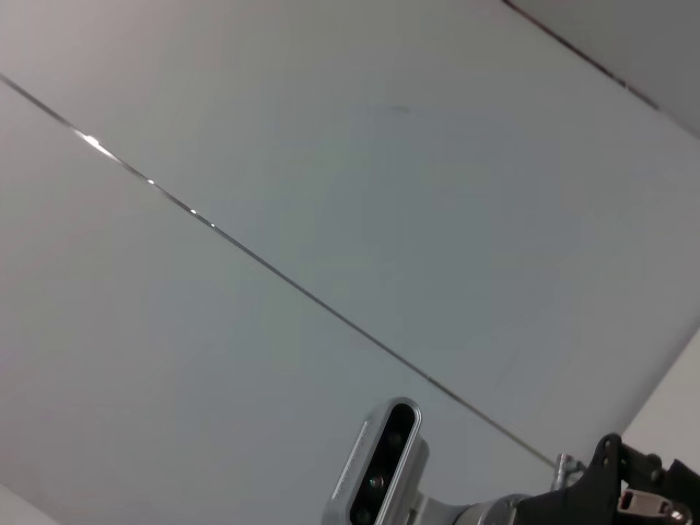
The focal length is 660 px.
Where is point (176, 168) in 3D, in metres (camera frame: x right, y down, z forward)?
(-0.209, -0.110, 0.767)

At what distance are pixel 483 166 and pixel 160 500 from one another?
0.536 metres

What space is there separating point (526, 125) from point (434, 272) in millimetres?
199

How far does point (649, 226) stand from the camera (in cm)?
76.6

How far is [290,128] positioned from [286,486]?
414mm

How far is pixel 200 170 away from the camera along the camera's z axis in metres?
0.767

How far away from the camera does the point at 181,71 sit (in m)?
0.767

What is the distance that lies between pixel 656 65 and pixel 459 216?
26.2 centimetres

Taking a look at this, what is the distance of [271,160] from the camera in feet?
2.512

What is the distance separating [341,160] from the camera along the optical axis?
764 mm

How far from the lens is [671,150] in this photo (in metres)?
0.763

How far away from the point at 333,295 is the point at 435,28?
1.074 feet

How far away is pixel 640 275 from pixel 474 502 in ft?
1.062

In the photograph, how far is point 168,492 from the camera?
771mm

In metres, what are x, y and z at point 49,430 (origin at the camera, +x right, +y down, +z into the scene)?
(-0.355, 0.192, 0.771)

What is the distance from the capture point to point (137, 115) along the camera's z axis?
30.22 inches

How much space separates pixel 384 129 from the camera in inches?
30.05

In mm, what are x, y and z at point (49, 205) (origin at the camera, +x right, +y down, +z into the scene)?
(-354, -68, 770)
